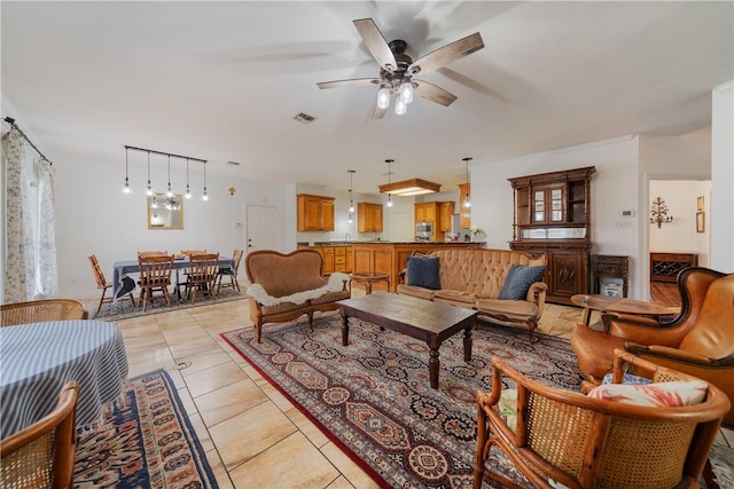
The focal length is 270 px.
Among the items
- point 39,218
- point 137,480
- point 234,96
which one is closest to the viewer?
point 137,480

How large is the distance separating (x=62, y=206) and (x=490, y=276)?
752cm

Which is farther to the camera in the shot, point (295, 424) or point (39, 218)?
point (39, 218)

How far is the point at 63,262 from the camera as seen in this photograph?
199 inches

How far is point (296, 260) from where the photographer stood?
3811 millimetres

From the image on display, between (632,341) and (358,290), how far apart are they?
15.0ft

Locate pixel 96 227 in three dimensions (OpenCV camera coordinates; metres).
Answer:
(-5.30, -0.34, 5.33)

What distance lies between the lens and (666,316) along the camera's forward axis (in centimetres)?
252

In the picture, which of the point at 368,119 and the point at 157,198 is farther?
the point at 157,198

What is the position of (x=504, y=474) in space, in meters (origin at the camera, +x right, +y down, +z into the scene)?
(0.69, 1.16, 1.37)

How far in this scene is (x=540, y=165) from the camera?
5078 mm

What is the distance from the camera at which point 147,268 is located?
169 inches

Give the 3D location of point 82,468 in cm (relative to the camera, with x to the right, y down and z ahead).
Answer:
(-146, 115, 139)

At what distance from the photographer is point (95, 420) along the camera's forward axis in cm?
120

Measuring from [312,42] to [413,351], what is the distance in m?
2.88

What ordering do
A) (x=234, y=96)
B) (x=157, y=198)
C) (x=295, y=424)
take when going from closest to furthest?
1. (x=295, y=424)
2. (x=234, y=96)
3. (x=157, y=198)

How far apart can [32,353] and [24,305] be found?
3.31 feet

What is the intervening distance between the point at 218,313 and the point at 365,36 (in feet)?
13.6

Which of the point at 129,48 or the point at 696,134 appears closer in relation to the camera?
the point at 129,48

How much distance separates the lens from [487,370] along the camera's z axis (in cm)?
238

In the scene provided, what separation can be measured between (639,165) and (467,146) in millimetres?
2571

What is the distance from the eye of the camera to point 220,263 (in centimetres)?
517

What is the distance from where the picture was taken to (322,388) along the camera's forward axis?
6.97 feet
